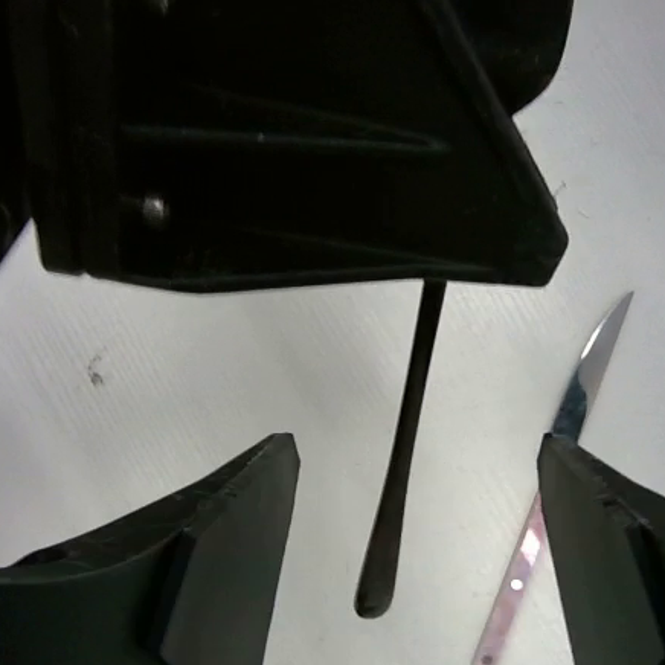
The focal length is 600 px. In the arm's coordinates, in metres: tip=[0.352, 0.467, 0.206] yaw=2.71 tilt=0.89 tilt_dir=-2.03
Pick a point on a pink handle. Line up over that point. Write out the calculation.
Pink handle: pixel (533, 537)
Spot straight below the gripper: (409, 412)
Offset right in the image: about 0.070 m
Offset up in the image: about -0.072 m
Image right, in the arm's axes = (cos(yaw), sin(yaw)) = (cos(2.71), sin(2.71)) = (-0.908, 0.418)
Image up, in the arm's axes = (-sin(yaw), cos(yaw)) = (-0.418, -0.908)
Move = offset right * image right + offset up * image up = 0.070 * (-0.908, 0.418) + (-0.072) * (-0.418, -0.908) = (-0.033, 0.095) m
Goal = tip + move = (0.352, 0.467) + (-0.033, 0.095) = (0.319, 0.562) m
Length of the move = sqrt((-0.033)^2 + 0.095^2) = 0.101 m
Lined up to begin with (within 0.02 m)? 0.101 >= 0.02, so no
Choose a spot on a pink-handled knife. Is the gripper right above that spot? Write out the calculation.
Pink-handled knife: pixel (583, 385)
Spot straight below the gripper: (409, 412)
Offset right in the image: about 0.099 m
Offset up in the image: about 0.015 m
Image right, in the arm's axes = (cos(yaw), sin(yaw)) = (cos(2.71), sin(2.71)) = (-0.908, 0.418)
Image up, in the arm's axes = (-sin(yaw), cos(yaw)) = (-0.418, -0.908)
Move = offset right * image right + offset up * image up = 0.099 * (-0.908, 0.418) + 0.015 * (-0.418, -0.908) = (-0.096, 0.028) m
Goal = tip + move = (0.352, 0.467) + (-0.096, 0.028) = (0.256, 0.495) m
Length of the move = sqrt((-0.096)^2 + 0.028^2) = 0.100 m
Lined up (within 0.02 m)? 0.100 >= 0.02, so no
